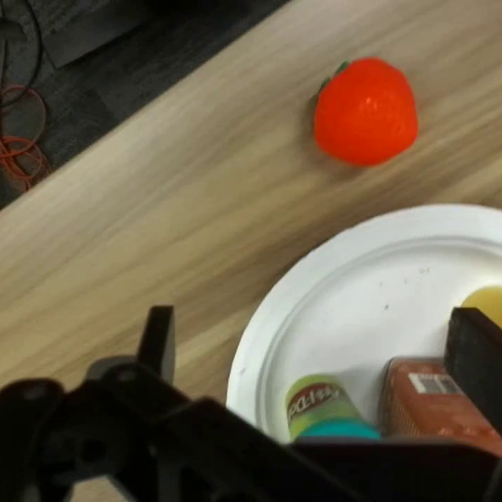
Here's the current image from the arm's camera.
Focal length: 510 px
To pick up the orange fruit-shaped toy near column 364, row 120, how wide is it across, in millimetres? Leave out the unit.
42

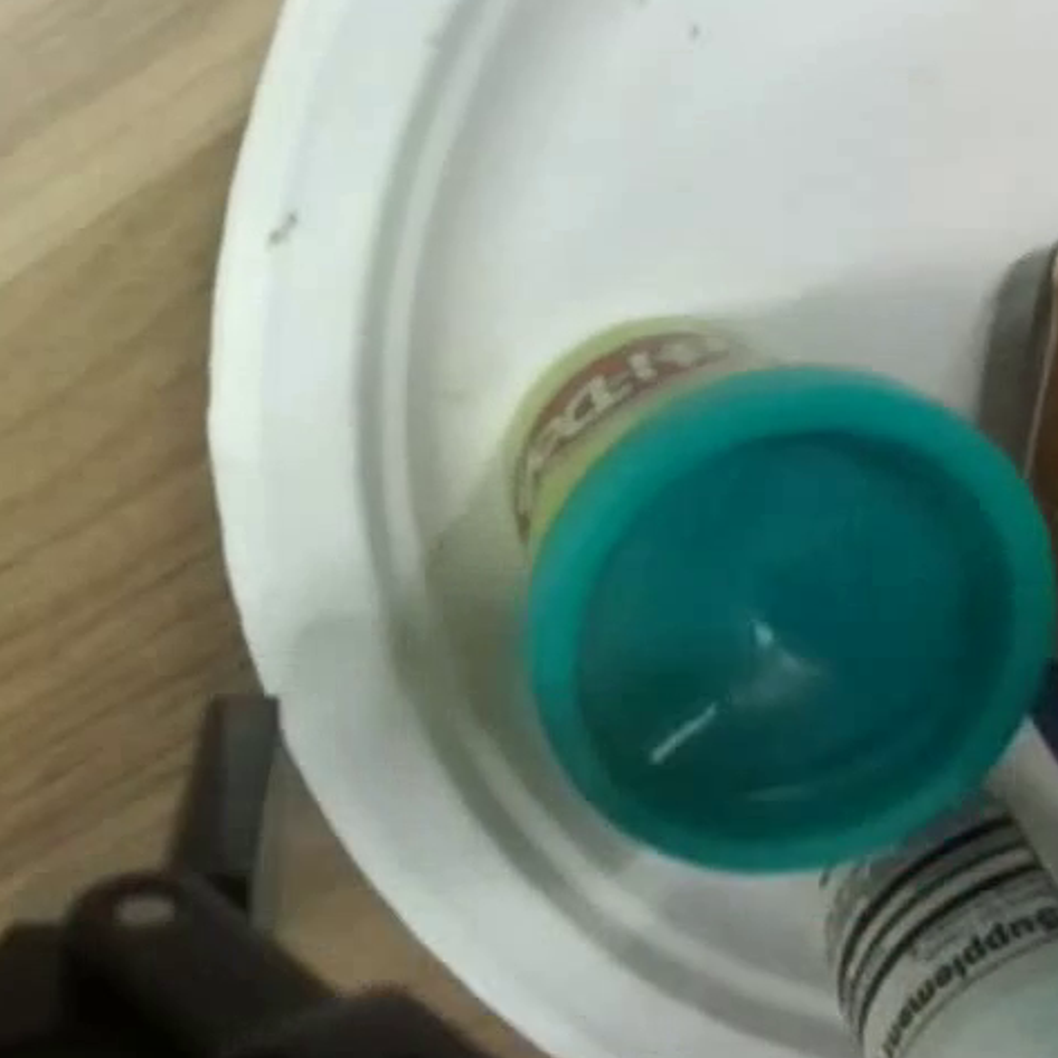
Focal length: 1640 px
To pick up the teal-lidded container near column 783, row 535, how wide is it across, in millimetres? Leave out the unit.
48

